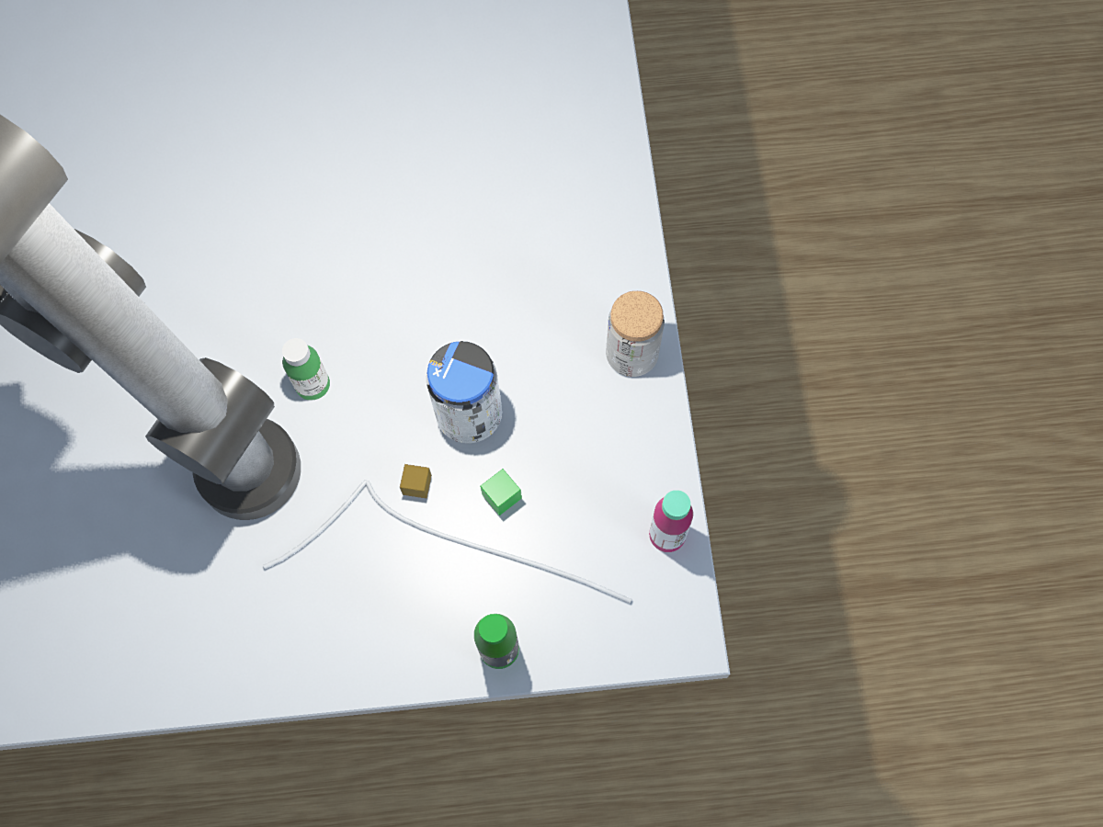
- Give me the range from the camera to the block near 501,492. Answer in metres. Roughly is fine.
- 1.4 metres
- Please tell me whether the point at 822,62 or the bottle near 671,521 is farther from the camera.
- the point at 822,62
- Distance from the bottle near 671,521 to the cube near 415,481 (metres)? Roughly is fine.
- 0.3 metres
